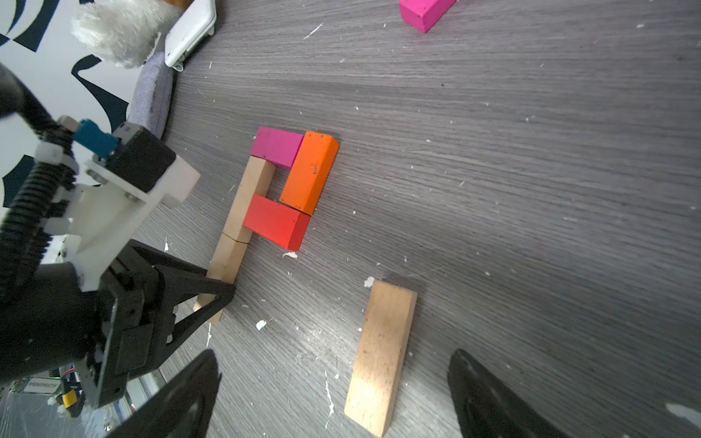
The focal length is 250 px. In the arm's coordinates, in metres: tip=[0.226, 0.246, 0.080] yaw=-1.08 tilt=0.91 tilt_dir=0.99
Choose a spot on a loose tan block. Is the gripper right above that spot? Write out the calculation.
Loose tan block: at (383, 352)
Spot straight below the gripper: (387, 342)
Error right in the picture ≈ -0.004 m
Error up in the picture ≈ -0.005 m
Picture right, in the arm's axes = (cos(yaw), sin(yaw)) = (cos(-1.08), sin(-1.08)) = (0.471, -0.882)
Picture up, in the arm's axes = (-sin(yaw), cos(yaw)) = (0.882, 0.471)
Move = error right × picture right + error up × picture up = -0.004 × (0.471, -0.882) + (-0.005) × (0.882, 0.471) = (-0.006, 0.001) m
Goal = tip + move = (0.226, 0.246) + (-0.006, 0.001) = (0.220, 0.247) m
Distance to move = √((-0.006)² + 0.001²) = 0.006 m
Lined up (within 0.02 m)? 0.006 < 0.02, so yes
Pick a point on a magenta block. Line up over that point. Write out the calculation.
Magenta block: at (278, 145)
Spot straight below the gripper: (387, 342)
Error right in the picture ≈ -0.093 m
Error up in the picture ≈ 0.145 m
Picture right, in the arm's axes = (cos(yaw), sin(yaw)) = (cos(-1.08), sin(-1.08)) = (0.471, -0.882)
Picture up, in the arm's axes = (-sin(yaw), cos(yaw)) = (0.882, 0.471)
Move = error right × picture right + error up × picture up = -0.093 × (0.471, -0.882) + 0.145 × (0.882, 0.471) = (0.084, 0.150) m
Goal = tip + move = (0.226, 0.246) + (0.084, 0.150) = (0.310, 0.396) m
Distance to move = √(0.084² + 0.150²) = 0.172 m
Lined up before moving (within 0.02 m)? 0.172 ≥ 0.02, so no
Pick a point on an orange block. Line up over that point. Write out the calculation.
Orange block: at (311, 172)
Spot straight below the gripper: (387, 342)
Error right in the picture ≈ -0.056 m
Error up in the picture ≈ 0.111 m
Picture right, in the arm's axes = (cos(yaw), sin(yaw)) = (cos(-1.08), sin(-1.08)) = (0.471, -0.882)
Picture up, in the arm's axes = (-sin(yaw), cos(yaw)) = (0.882, 0.471)
Move = error right × picture right + error up × picture up = -0.056 × (0.471, -0.882) + 0.111 × (0.882, 0.471) = (0.072, 0.102) m
Goal = tip + move = (0.226, 0.246) + (0.072, 0.102) = (0.298, 0.348) m
Distance to move = √(0.072² + 0.102²) = 0.125 m
Lined up before moving (within 0.02 m)? 0.125 ≥ 0.02, so no
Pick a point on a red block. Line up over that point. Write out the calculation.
Red block: at (276, 224)
Spot straight below the gripper: (387, 342)
Error right in the picture ≈ -0.091 m
Error up in the picture ≈ 0.077 m
Picture right, in the arm's axes = (cos(yaw), sin(yaw)) = (cos(-1.08), sin(-1.08)) = (0.471, -0.882)
Picture up, in the arm's axes = (-sin(yaw), cos(yaw)) = (0.882, 0.471)
Move = error right × picture right + error up × picture up = -0.091 × (0.471, -0.882) + 0.077 × (0.882, 0.471) = (0.025, 0.117) m
Goal = tip + move = (0.226, 0.246) + (0.025, 0.117) = (0.251, 0.363) m
Distance to move = √(0.025² + 0.117²) = 0.120 m
Lined up before moving (within 0.02 m)? 0.120 ≥ 0.02, so no
